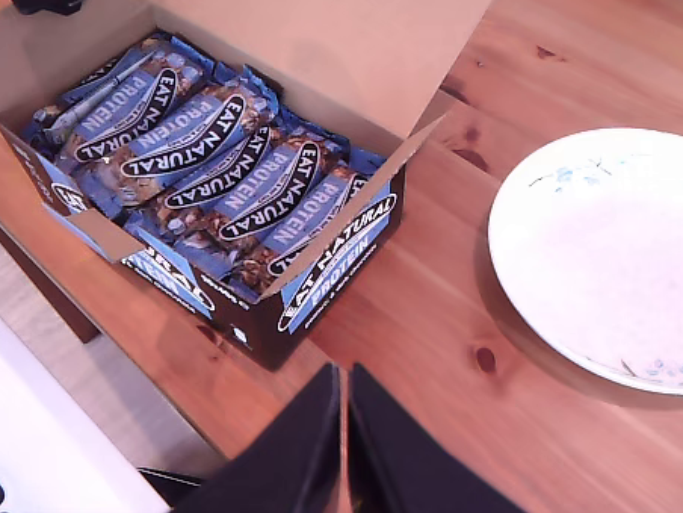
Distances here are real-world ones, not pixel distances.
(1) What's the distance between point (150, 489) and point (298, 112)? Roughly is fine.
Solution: 26 centimeters
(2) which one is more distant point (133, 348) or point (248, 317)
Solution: point (133, 348)
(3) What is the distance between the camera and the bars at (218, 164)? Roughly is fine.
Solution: 44 centimeters
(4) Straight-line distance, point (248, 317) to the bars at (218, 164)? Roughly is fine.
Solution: 12 centimeters
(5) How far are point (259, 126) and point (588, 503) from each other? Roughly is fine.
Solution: 30 centimeters
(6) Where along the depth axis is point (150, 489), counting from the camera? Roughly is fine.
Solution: 38 centimeters
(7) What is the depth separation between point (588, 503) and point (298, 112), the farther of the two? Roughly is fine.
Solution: 10 centimeters
